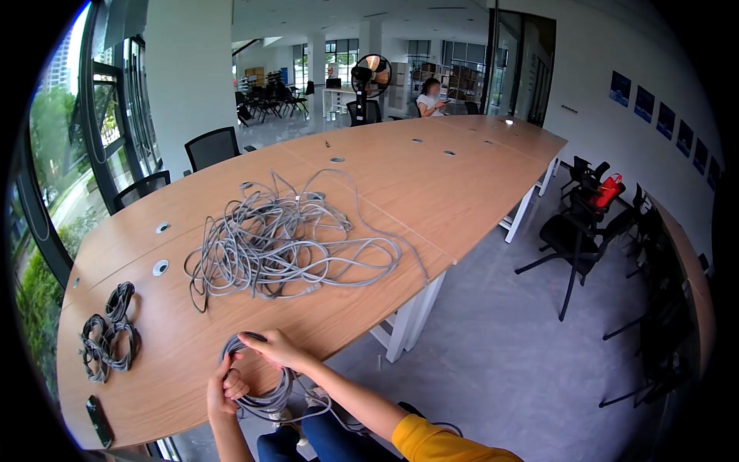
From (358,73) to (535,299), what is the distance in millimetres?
2246

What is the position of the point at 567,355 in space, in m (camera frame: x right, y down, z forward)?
(1.236, 0.775, 0.937)

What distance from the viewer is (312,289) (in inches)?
19.34

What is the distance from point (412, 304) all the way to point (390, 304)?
1.011ft

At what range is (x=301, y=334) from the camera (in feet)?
1.330

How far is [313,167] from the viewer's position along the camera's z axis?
101.0 cm

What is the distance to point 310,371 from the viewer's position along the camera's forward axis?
1.039 ft

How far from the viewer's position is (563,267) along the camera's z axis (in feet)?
5.420

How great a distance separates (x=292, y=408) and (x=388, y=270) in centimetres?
79.1

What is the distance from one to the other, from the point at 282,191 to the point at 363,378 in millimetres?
856

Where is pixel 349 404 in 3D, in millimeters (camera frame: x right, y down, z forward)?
(-32, 270, 297)

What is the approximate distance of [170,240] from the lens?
576 mm

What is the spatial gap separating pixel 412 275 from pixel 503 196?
64.1cm

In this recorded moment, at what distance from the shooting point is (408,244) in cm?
61.6

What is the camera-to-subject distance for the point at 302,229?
62.7 cm

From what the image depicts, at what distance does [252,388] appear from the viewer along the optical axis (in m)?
0.309

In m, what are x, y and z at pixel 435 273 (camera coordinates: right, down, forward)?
(0.158, 0.103, 0.555)
